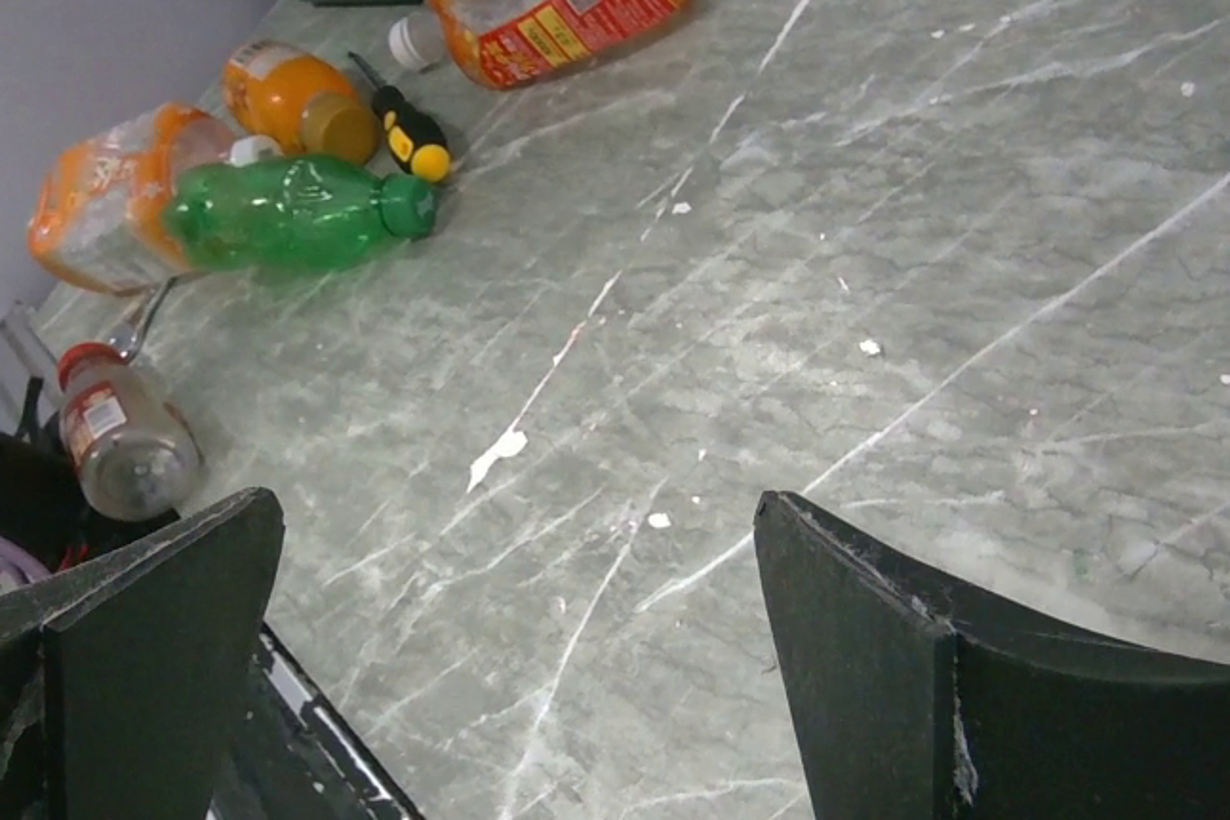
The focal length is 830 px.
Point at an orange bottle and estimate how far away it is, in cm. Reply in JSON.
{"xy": [290, 96], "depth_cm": 49.2}
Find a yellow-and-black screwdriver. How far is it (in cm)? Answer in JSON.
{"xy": [414, 137], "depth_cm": 44.2}
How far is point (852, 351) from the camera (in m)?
0.288
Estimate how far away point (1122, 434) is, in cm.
23.4
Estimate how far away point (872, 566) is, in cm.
10.3
